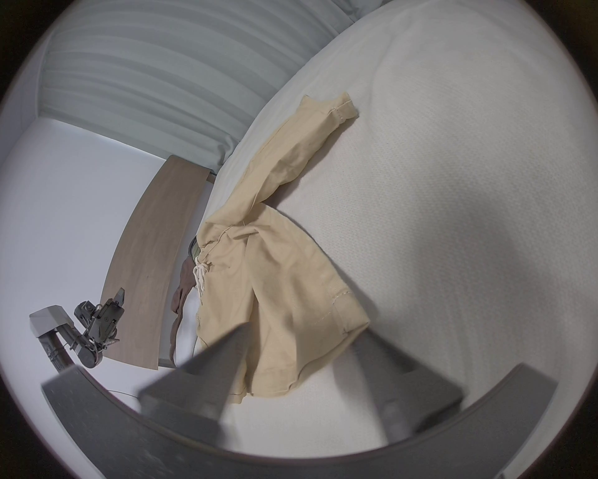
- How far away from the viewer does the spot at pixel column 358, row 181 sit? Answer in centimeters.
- Close to 11.2 cm.
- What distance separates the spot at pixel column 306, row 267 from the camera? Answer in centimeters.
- 12.1 cm.
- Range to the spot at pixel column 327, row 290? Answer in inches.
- 3.9 in, roughly.
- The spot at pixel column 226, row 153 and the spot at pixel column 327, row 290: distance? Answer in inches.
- It's about 55.7 in.
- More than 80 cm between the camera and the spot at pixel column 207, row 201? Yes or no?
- Yes.
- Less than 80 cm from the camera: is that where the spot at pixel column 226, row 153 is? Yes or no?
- No.
